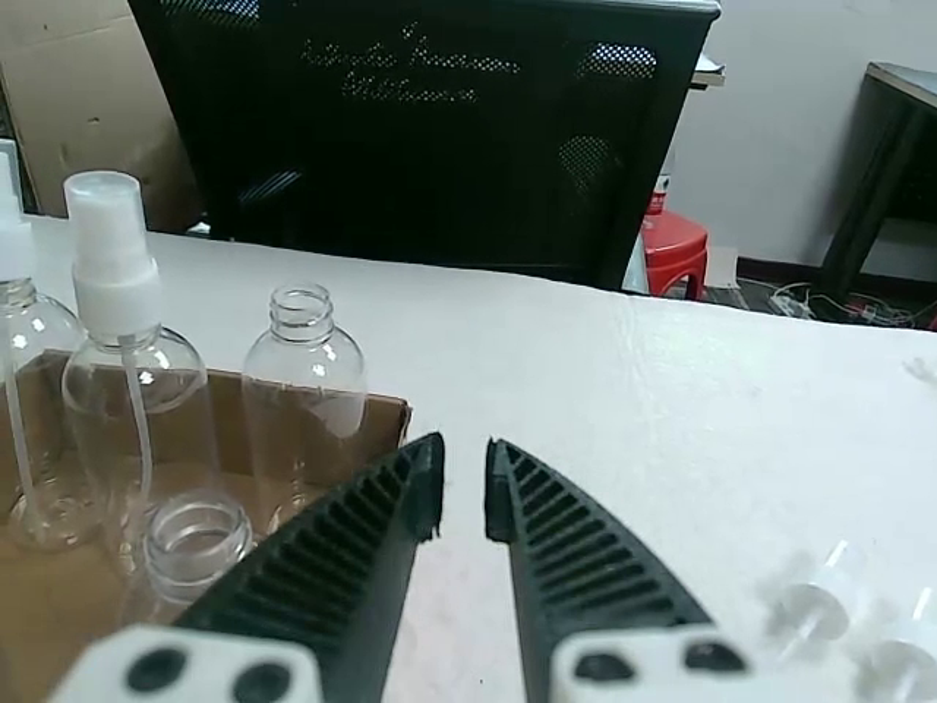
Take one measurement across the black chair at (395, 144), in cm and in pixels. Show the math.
Real span ≈ 46.5 cm
Edge pixels: (183, 144), (669, 144)
Span in the image = 669 − 183 = 486 px
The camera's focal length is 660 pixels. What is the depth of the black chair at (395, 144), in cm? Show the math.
Distance from the camera = focal length × real span / span in the image = 660 × 46.5 / 486 = 63.1 cm
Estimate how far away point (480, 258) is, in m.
0.677
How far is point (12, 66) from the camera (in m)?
1.101
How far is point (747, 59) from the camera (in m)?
2.017
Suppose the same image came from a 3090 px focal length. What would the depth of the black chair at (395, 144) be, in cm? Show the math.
Distance from the camera = focal length × real span / span in the image = 3090 × 46.5 / 486 = 295.6 cm
